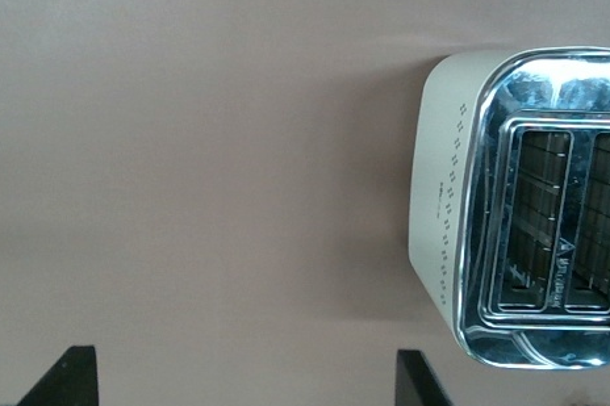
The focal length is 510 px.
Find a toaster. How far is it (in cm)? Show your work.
Position in the image: (548, 154)
Edges: (527, 367), (559, 48)
Apparent size = sqrt((559 - 527)^2 + (367 - 48)^2) = 321 px
True size ≈ 24.6 cm
Depth = focal length * true size / apparent size = 510 * 24.6 / 321 = 39.1 cm
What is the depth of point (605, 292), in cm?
39.8
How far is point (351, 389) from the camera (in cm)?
60.5
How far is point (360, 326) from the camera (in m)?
0.587
